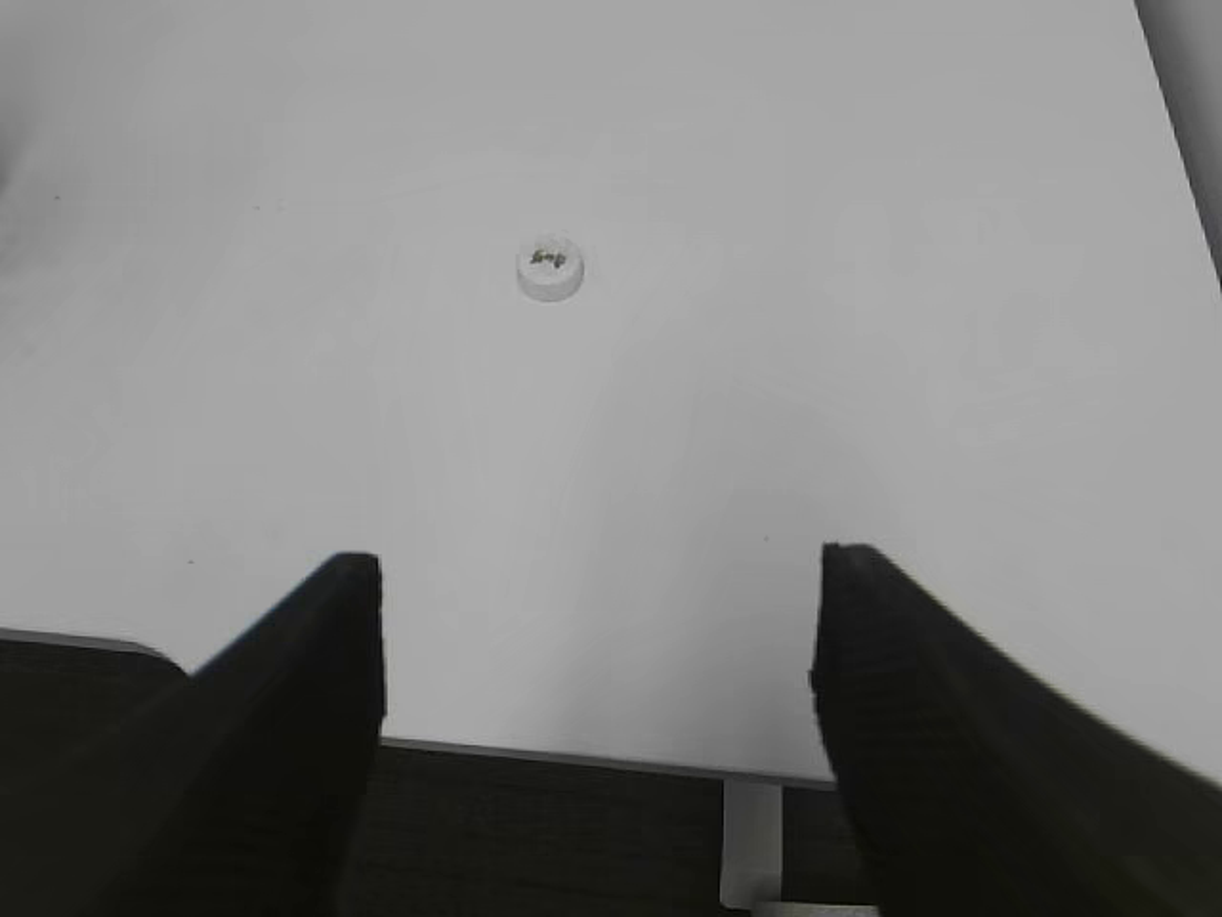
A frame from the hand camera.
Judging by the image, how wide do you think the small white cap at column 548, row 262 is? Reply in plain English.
Best guess: 1.2 inches.

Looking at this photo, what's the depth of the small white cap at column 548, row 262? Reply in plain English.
I'd say 17.0 inches.

